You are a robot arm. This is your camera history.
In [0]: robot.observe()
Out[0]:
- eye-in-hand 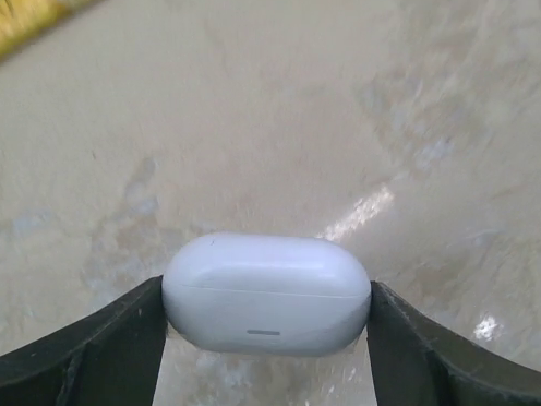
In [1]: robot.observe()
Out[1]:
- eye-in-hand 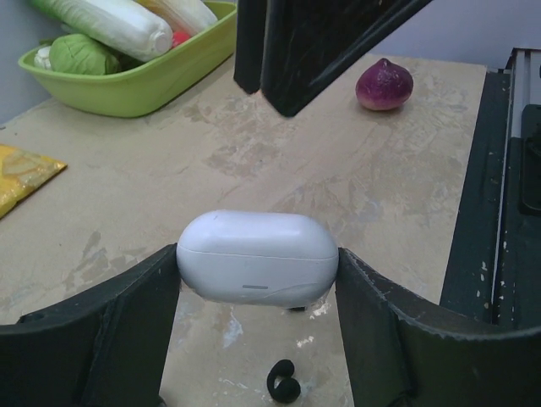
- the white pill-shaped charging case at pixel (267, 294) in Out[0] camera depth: 12.5 cm
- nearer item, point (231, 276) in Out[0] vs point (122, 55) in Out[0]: point (231, 276) in Out[0]
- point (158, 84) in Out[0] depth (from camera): 30.7 cm
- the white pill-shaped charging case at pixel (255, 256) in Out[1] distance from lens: 12.7 cm
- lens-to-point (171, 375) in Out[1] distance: 24.3 cm
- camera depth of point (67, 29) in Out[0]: 32.2 cm
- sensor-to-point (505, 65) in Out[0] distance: 31.1 cm
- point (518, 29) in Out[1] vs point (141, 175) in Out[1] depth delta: 11.0 cm
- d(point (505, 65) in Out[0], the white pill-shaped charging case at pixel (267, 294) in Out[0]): 28.7 cm
